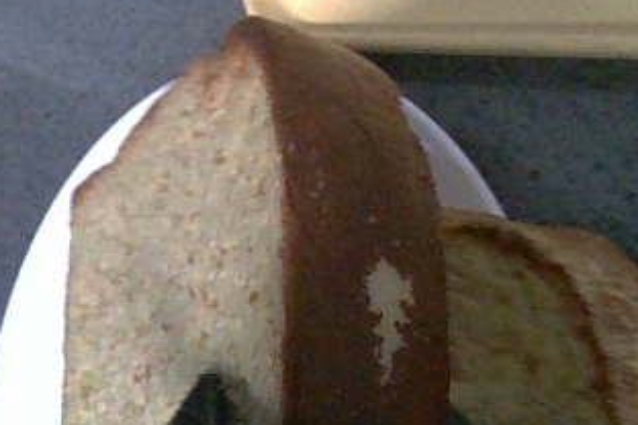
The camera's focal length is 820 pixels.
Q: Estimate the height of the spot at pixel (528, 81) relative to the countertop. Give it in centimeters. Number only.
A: 0.0
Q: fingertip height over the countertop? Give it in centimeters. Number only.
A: 9.8
